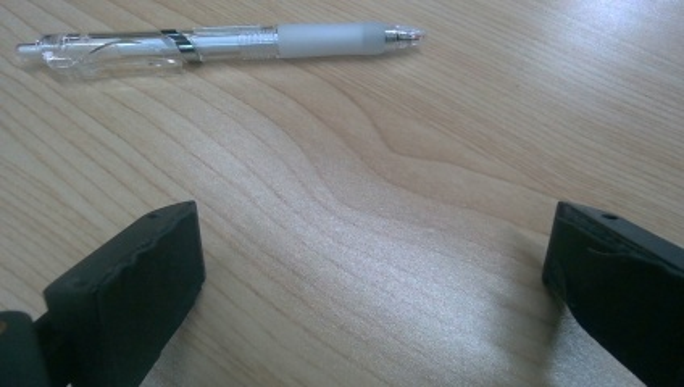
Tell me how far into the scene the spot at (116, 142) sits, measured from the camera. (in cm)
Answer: 11.6cm
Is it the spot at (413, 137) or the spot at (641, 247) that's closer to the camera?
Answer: the spot at (641, 247)
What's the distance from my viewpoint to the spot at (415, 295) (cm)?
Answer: 9.4cm
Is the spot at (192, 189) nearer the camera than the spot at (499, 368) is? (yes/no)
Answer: no
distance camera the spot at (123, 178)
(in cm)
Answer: 11.0cm
